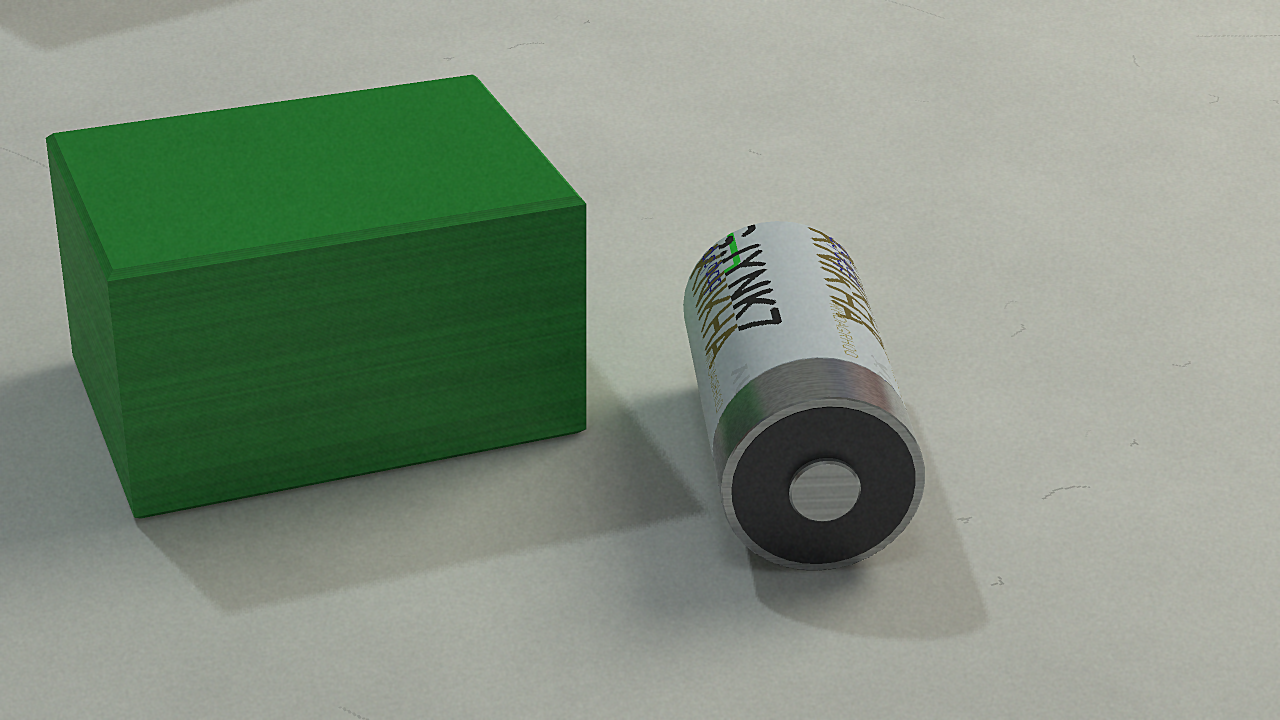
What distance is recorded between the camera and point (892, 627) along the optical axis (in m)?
0.291

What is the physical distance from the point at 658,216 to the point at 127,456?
11.8 centimetres

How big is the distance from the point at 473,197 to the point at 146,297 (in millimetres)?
45

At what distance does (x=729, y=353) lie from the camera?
0.307 metres

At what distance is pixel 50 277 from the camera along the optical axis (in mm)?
370

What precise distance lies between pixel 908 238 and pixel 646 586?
0.109 meters

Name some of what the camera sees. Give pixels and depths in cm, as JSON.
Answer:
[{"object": "battery", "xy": [799, 399], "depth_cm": 28.9}]

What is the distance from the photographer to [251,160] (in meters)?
0.321

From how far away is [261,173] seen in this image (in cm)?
31.7

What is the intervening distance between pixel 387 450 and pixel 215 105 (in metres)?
0.133

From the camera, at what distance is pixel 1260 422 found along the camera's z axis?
1.100 feet

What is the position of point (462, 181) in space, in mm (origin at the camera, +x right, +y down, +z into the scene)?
(-24, -24, 315)

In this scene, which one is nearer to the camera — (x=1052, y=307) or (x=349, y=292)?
(x=349, y=292)

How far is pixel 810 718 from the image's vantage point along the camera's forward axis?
10.83 inches

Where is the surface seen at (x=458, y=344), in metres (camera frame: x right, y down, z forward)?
(-0.024, -0.002, 0.315)

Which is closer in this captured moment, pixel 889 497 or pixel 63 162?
pixel 889 497

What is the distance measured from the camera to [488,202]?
1.017ft

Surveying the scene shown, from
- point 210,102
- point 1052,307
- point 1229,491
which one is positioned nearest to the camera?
point 1229,491
